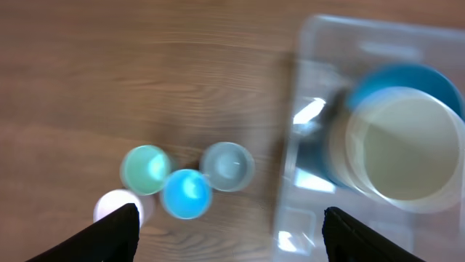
What's the sideways correction so the jaws line up with the blue bowl seen at (186, 193)?
Best guess: 8.2 centimetres to the left.
In the approach direction, what's the distance between the fingertips and the blue bowl seen at (186, 193)?
About 25.0 centimetres.
